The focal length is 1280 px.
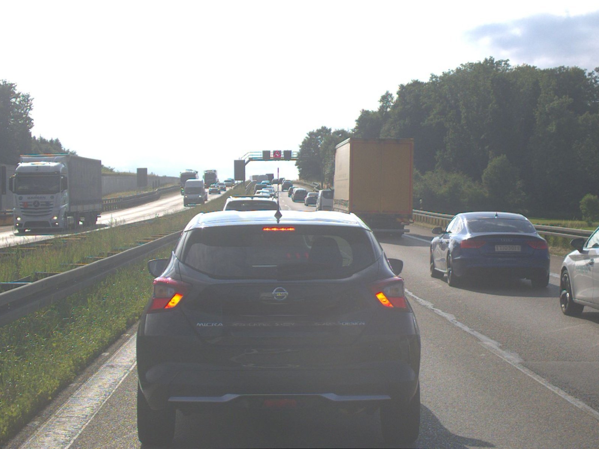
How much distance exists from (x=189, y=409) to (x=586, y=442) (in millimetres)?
2604

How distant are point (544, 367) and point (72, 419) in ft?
15.7

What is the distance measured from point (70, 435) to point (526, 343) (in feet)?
22.4

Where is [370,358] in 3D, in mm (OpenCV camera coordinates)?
(415, 777, 7483)

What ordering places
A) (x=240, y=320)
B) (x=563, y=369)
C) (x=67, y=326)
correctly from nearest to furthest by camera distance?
(x=240, y=320) → (x=563, y=369) → (x=67, y=326)

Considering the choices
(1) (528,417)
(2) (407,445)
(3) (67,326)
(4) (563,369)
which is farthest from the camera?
(3) (67,326)

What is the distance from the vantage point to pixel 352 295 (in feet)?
24.6

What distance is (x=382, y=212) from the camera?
50.8m

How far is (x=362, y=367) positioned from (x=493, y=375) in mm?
4196

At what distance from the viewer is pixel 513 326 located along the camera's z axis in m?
16.0

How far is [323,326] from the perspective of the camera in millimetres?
7520

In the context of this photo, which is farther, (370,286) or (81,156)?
(81,156)

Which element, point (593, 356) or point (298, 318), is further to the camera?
point (593, 356)

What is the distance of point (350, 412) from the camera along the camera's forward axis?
738 centimetres

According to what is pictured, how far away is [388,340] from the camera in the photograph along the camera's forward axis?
295 inches

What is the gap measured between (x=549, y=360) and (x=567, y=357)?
0.44 meters

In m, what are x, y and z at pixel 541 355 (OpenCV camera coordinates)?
(2.45, 1.32, 12.95)

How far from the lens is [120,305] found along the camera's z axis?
15174 mm

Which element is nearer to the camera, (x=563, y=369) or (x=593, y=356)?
(x=563, y=369)

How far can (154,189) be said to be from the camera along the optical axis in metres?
7.49

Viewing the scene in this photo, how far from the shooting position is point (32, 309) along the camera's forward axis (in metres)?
11.9

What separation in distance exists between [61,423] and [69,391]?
5.35 feet

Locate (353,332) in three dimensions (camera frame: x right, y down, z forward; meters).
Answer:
(0.31, 0.62, 7.48)
